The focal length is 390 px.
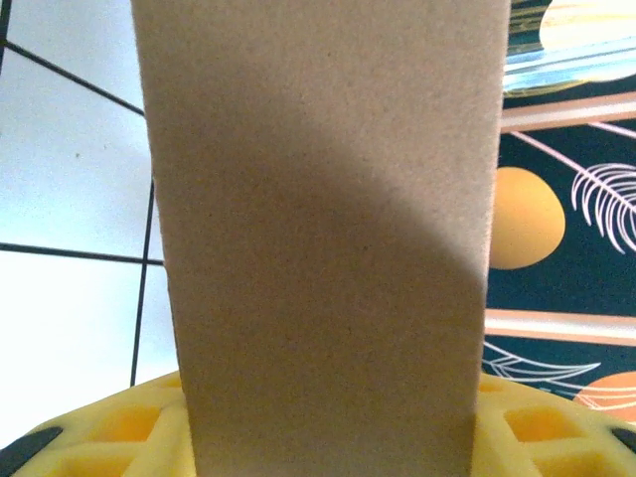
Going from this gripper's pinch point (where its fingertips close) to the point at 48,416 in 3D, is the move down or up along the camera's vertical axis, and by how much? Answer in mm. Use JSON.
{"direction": "down", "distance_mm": 61}

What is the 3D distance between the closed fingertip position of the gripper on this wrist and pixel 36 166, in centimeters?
20.0

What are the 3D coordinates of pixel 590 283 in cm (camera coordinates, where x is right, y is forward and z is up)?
(43.3, 61.3, -6.8)

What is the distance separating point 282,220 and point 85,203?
0.705 ft

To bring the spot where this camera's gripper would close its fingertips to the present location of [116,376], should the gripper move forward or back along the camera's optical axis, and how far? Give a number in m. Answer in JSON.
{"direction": "forward", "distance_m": 0.155}

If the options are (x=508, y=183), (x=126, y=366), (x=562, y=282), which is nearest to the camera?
(x=126, y=366)

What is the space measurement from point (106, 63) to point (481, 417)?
0.28m

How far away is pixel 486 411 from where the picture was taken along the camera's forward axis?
0.225ft

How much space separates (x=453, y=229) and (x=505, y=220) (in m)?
0.69

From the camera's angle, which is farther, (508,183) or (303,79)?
(508,183)

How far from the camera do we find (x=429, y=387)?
2.51 inches

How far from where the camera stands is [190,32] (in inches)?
2.15

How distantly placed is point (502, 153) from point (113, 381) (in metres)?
0.68

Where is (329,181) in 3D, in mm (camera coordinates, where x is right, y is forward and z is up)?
(2, 59, 9)

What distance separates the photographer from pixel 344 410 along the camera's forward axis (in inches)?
2.66

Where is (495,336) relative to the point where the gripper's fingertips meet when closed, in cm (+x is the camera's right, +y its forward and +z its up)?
(29.9, 56.1, -12.6)

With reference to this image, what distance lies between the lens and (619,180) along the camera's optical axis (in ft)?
2.03

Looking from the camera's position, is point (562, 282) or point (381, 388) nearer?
point (381, 388)

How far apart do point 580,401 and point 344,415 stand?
2.286 feet

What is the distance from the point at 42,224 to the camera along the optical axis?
0.21m

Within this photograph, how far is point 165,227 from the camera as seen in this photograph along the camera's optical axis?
6.1 centimetres

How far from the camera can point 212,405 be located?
6.7cm

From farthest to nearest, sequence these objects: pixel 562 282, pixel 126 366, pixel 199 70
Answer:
pixel 562 282 > pixel 126 366 > pixel 199 70

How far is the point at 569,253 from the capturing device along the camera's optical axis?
0.63m

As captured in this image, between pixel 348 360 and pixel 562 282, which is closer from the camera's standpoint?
pixel 348 360

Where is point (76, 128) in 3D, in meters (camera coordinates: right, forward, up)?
(-0.139, 0.225, 0.065)

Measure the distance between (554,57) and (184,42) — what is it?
779 mm
